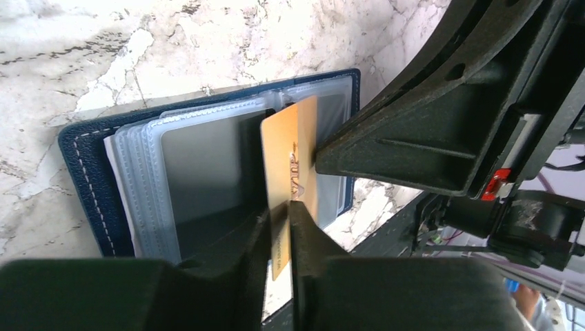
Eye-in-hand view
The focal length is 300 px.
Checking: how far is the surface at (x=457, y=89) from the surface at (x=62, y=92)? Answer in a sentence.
The estimated distance from the surface at (x=62, y=92) to the surface at (x=457, y=89) is 15.2 cm.
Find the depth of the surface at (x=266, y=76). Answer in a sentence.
From the lens, the surface at (x=266, y=76) is about 14.0 cm away.
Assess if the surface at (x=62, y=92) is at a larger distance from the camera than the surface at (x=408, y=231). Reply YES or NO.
NO.
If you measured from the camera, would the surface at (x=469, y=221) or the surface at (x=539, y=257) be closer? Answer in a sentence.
Of the surface at (x=469, y=221) and the surface at (x=539, y=257), the shallower in depth is the surface at (x=539, y=257).
